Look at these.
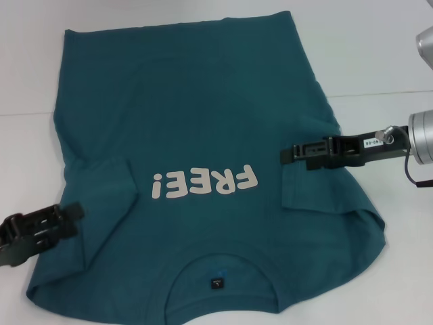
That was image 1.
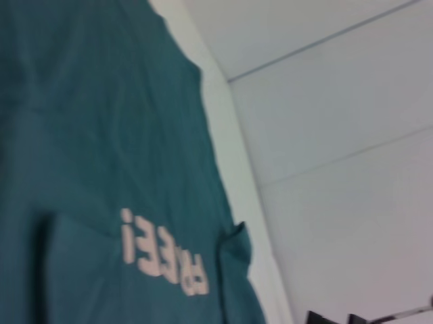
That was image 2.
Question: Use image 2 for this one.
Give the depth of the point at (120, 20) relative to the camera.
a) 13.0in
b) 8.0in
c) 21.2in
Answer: c

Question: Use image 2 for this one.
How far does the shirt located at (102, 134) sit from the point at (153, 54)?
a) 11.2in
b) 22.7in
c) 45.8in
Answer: a

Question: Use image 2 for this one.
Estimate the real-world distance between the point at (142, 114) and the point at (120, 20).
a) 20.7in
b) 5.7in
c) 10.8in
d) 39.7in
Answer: b

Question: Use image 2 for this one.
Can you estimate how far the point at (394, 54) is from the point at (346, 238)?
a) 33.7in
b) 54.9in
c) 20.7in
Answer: c

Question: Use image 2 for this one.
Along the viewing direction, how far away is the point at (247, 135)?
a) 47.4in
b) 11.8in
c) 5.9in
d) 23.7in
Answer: a

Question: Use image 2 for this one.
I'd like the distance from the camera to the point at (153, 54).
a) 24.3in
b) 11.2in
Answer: a

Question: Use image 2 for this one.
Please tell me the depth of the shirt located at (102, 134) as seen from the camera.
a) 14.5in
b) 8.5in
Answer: a

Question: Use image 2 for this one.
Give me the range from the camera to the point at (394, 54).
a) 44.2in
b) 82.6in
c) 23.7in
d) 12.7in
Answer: a

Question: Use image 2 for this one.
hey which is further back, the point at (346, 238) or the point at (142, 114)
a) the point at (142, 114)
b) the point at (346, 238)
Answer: b

